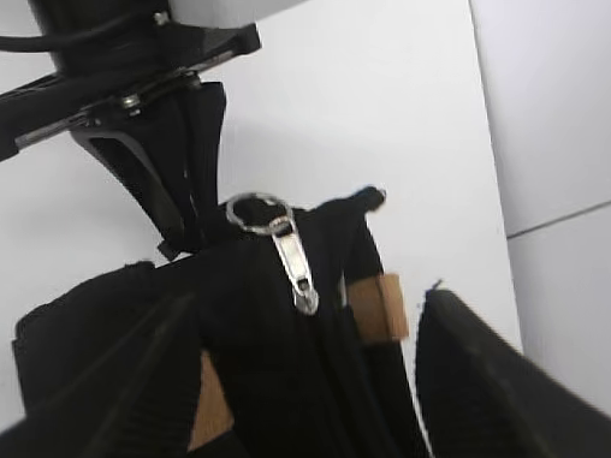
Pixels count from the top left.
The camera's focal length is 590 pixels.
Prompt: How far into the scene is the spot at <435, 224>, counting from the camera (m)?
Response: 0.471m.

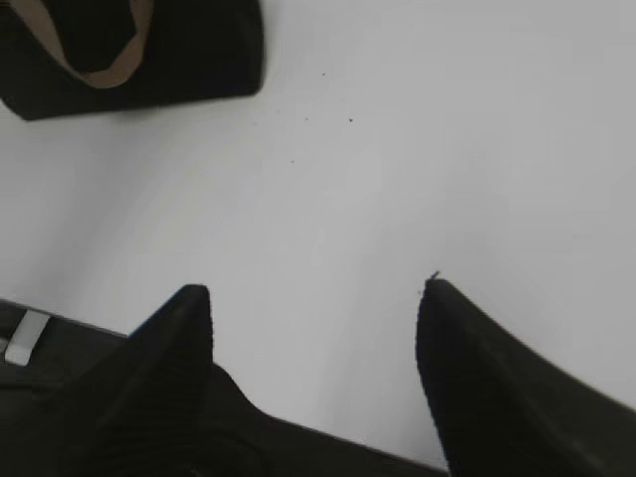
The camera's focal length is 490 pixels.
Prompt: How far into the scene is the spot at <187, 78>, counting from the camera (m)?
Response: 0.492m.

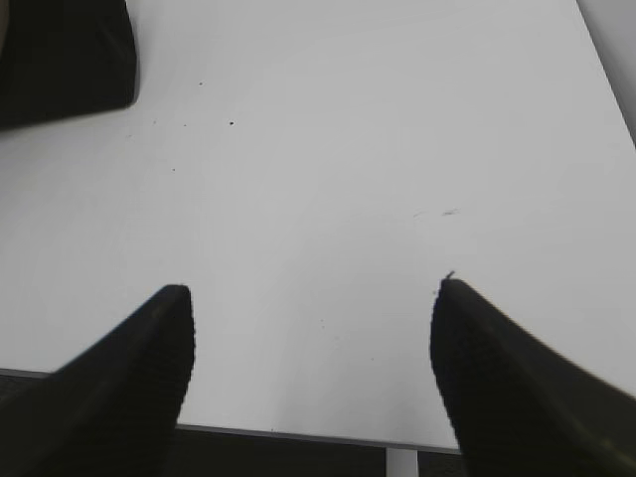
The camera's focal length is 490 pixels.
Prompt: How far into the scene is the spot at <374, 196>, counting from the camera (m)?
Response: 0.419m.

